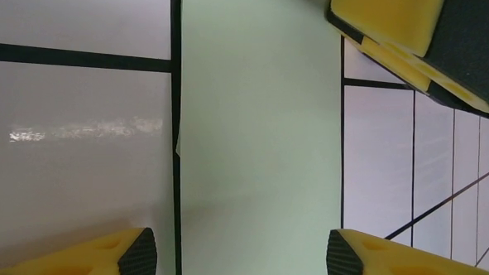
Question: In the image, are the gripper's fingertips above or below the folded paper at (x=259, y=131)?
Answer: The gripper's fingertips appear below the folded paper at (x=259, y=131) in the image.

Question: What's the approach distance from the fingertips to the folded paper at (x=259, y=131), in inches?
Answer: I'd say 1.8 in.

